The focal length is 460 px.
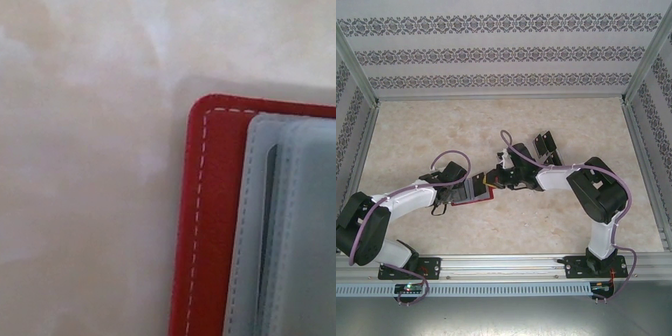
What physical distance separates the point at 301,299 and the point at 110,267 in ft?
0.13

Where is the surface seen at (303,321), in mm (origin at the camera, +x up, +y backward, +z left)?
(-31, -97, -27)

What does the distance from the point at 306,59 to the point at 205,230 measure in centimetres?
4.5

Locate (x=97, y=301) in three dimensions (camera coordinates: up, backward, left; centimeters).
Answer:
(-3.0, -10.2, 1.6)

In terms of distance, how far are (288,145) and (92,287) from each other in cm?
5.1

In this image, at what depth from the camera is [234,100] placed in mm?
104

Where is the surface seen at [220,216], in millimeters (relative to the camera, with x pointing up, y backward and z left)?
(-10, -100, -11)

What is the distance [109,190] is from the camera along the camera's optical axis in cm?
10.4

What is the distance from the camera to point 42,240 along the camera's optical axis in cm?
10.2

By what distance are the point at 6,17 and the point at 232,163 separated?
0.06 m

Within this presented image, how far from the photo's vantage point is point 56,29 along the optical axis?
105 mm

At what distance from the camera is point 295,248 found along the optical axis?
0.315 ft

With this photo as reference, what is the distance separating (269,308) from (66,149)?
0.182ft

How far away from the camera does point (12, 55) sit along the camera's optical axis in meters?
0.10

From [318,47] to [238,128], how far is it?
0.092 feet

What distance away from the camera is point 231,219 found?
10.0 cm

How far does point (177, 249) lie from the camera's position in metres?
0.10

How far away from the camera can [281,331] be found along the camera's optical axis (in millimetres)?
96
